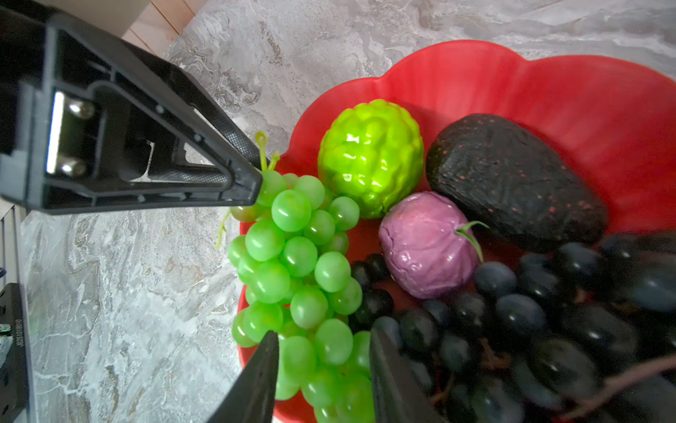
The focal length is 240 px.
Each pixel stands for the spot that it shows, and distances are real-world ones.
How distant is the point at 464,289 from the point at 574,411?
5.0 cm

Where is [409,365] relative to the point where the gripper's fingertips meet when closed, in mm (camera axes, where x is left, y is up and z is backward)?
(-43, -20, -18)

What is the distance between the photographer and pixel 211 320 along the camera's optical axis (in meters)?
0.22

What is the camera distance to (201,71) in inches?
15.24

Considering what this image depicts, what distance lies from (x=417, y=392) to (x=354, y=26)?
335 millimetres

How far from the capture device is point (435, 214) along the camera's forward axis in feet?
0.41

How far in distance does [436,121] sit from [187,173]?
0.17 metres

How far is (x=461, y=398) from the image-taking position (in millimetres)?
102

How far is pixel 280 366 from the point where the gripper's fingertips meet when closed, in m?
0.02

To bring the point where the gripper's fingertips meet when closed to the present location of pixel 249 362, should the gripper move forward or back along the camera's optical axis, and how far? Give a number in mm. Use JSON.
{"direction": "back", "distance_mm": 21}

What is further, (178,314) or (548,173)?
(178,314)

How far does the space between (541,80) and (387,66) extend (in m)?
0.14

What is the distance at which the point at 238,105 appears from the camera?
315 mm

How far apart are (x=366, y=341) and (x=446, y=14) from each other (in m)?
0.29

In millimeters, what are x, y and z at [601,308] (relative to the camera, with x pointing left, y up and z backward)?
(-99, -33, -83)

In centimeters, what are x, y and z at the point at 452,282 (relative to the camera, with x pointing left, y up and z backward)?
(-6.7, -3.6, -12.1)

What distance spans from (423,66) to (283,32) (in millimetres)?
252

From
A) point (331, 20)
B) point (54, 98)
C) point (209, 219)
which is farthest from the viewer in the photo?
point (331, 20)

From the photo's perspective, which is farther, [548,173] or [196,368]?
[196,368]

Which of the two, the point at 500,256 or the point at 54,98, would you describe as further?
the point at 500,256

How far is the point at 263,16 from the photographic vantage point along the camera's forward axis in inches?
14.72

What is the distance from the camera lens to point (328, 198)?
14.5cm

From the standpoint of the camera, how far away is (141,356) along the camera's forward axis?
232 mm

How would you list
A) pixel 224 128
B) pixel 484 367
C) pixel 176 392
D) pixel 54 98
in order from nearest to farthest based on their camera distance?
pixel 54 98 → pixel 484 367 → pixel 224 128 → pixel 176 392

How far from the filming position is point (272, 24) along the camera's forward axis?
1.168 ft

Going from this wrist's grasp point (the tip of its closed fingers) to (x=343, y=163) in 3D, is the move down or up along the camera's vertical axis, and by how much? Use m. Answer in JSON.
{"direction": "up", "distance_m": 0.075}

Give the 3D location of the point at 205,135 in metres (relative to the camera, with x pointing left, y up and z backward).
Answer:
(0.048, 0.028, -0.098)
